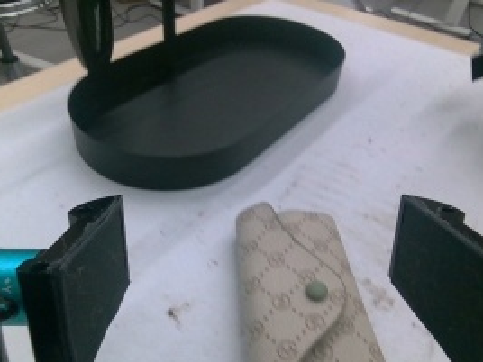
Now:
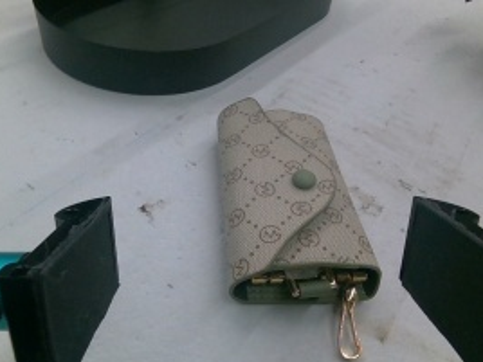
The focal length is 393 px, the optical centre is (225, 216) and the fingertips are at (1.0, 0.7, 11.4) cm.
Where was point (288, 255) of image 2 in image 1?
out of view
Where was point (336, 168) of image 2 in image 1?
[346, 269]
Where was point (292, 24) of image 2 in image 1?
[303, 108]
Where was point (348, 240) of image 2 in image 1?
[360, 350]
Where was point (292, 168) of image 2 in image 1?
[306, 278]
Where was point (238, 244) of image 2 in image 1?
[258, 359]
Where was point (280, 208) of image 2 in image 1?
[295, 321]
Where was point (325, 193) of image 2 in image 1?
[336, 304]
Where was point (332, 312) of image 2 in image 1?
out of view
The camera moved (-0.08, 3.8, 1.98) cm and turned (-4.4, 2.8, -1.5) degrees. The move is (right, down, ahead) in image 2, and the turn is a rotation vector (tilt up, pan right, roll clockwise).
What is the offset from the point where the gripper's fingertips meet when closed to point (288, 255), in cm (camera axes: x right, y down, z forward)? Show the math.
Same point in image 1: out of view, so can't triangulate
Depth by eye ≈ 15.1 cm
Right of the camera = (x - centre x) · depth / focal length = (288 - 225) · 15.1 / 393 = 2.4 cm
Down from the camera = (y - centre y) · depth / focal length = (255 - 216) · 15.1 / 393 = 1.5 cm
Offset = (right, down, depth) - fingertips = (2.4, 1.5, 15.1) - (1.0, 0.7, 11.4) = (1.4, 0.8, 3.7) cm
Between the fingers? no
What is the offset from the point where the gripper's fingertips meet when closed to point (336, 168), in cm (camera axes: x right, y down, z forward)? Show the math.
Same point in image 1: (346, 269)
Lens distortion: small
Without the rotation = (346, 269) rotated by (4.4, -2.8, 1.5) degrees = (323, 241)
Disparity in y = 241 - 168 = 73 px
Pixels from centre = 241 - 216 = 25 px
Depth = (focal length · move down - pixels from centre · move ahead) / disparity = (393 · 3.8 - 25 · 1.98) / 73 = (1493.4 - 49.5) / 73 = 1443.9 / 73 = 19.8 cm
Right of the camera = (x - centre x) · depth / focal length = (336 - 225) · 19.8 / 393 = 5.6 cm
Down from the camera = (y - centre y) · depth / focal length = (168 - 216) · 19.8 / 393 = -2.4 cm
Offset = (right, down, depth) - fingertips = (5.6, -2.4, 19.8) - (1.0, 0.7, 11.4) = (4.6, -3.1, 8.4) cm
Between the fingers? no
